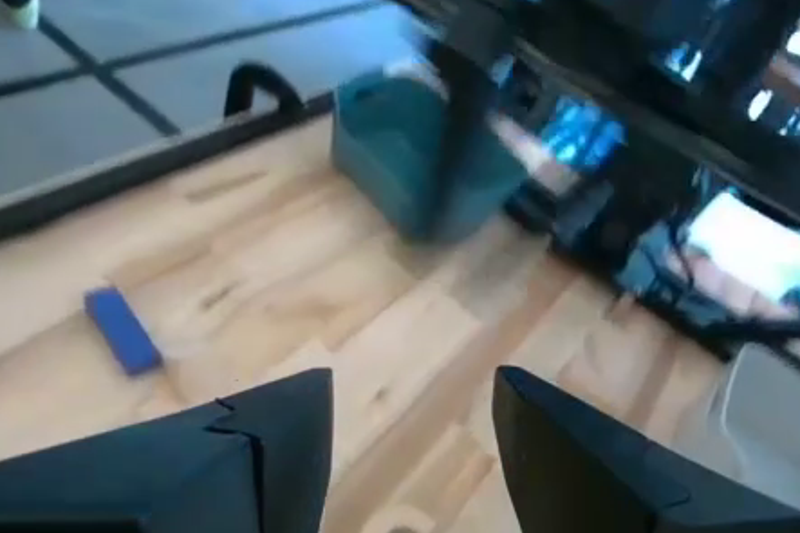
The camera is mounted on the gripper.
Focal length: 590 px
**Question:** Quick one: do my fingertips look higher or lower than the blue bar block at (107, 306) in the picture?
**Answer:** The fingertips are lower in the picture.

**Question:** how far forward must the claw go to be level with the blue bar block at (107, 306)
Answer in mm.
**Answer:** About 315 millimeters.

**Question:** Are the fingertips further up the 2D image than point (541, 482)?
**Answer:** Yes.

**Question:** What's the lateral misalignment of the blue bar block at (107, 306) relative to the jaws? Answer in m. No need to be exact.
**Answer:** 0.20 meters left, roughly.

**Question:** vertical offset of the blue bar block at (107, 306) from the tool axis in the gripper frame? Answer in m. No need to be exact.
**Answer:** Go 0.10 meters down.

